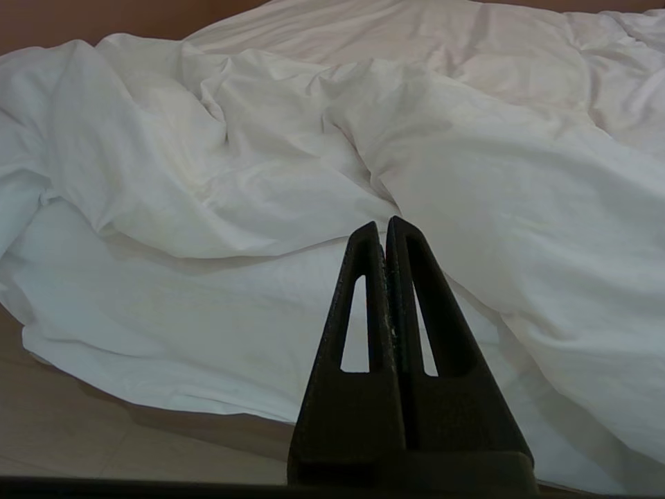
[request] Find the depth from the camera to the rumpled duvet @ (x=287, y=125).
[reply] 54.6 cm
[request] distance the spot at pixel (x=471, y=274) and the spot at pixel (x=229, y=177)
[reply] 28.0 cm
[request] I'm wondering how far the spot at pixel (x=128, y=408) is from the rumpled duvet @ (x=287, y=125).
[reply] 76.8 cm
